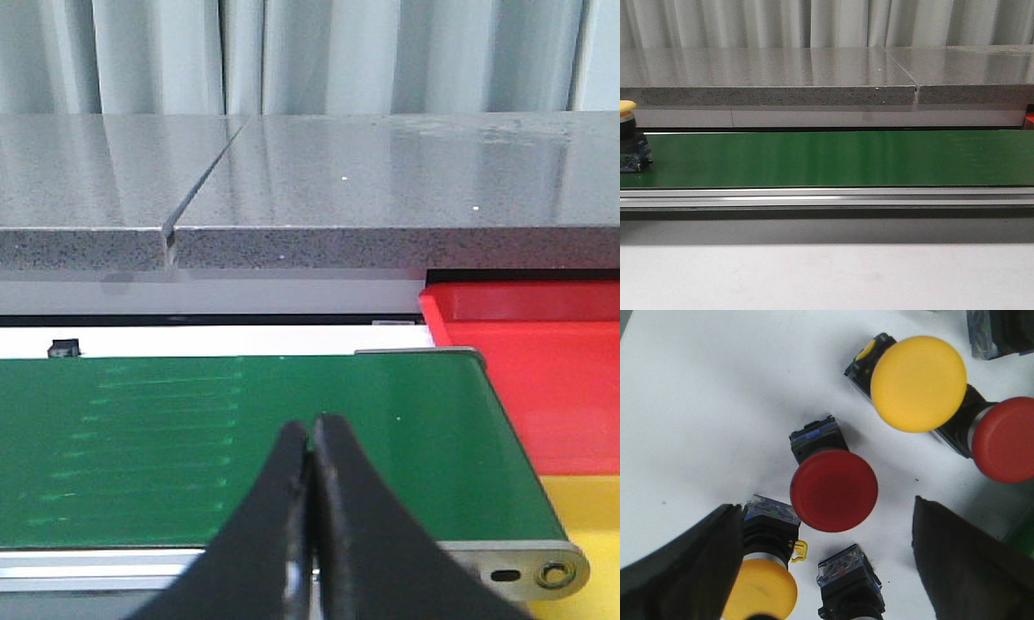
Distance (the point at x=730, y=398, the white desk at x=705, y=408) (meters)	0.017
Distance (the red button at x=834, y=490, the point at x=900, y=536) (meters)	0.122
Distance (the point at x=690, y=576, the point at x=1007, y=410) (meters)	0.130
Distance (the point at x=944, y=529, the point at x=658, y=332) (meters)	0.181
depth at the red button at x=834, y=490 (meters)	0.136
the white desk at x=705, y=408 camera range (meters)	0.196
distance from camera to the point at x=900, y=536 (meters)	0.237
